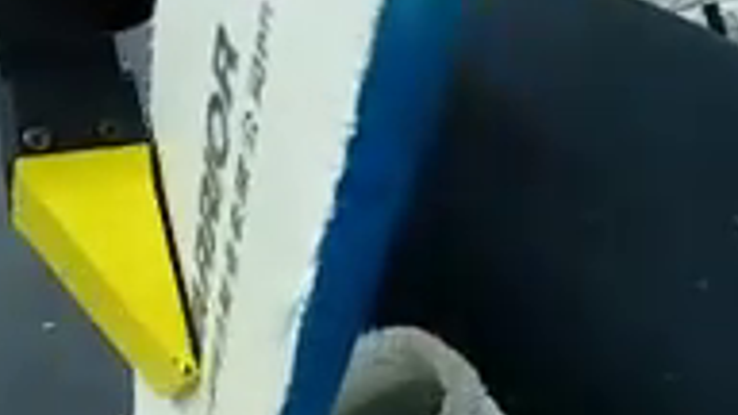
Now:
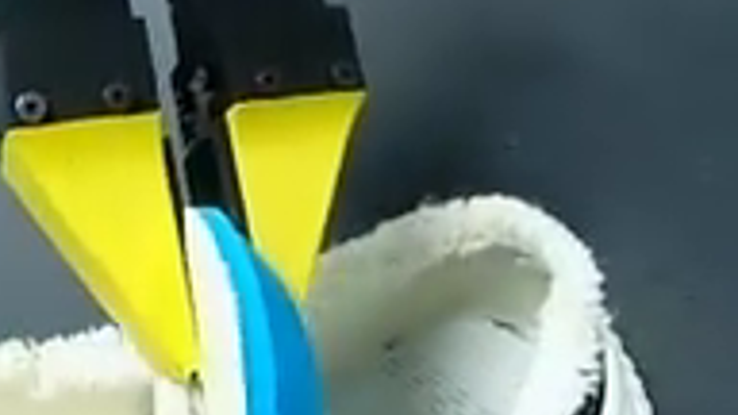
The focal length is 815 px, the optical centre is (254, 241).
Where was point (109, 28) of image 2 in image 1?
moved
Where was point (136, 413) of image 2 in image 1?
out of view
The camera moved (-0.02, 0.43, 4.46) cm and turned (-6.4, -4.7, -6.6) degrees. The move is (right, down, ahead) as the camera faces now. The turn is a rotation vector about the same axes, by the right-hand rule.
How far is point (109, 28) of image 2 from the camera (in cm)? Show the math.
Same point in image 1: it moved, so can't triangulate
Depth by eye ≈ 10.6 cm
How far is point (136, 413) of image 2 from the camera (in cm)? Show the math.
Same point in image 1: out of view, so can't triangulate
Depth by eye ≈ 14.1 cm
